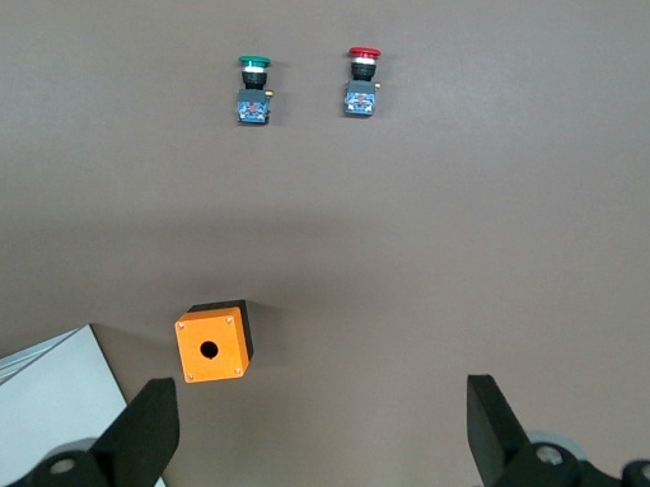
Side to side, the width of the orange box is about 0.086 m.
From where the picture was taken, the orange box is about 0.590 m away.
